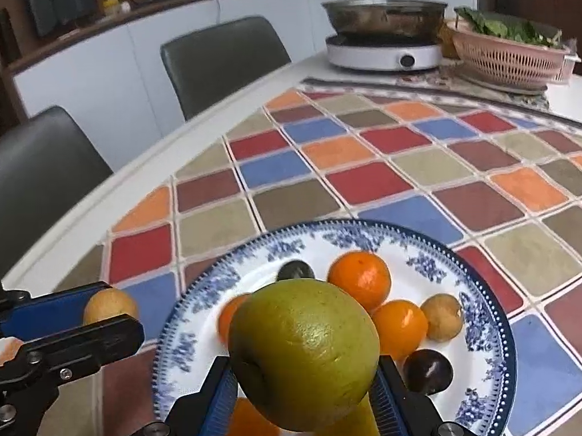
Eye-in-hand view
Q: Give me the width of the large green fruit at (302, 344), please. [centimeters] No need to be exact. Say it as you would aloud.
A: Five centimetres
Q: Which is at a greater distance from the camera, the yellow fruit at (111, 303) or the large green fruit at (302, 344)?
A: The yellow fruit
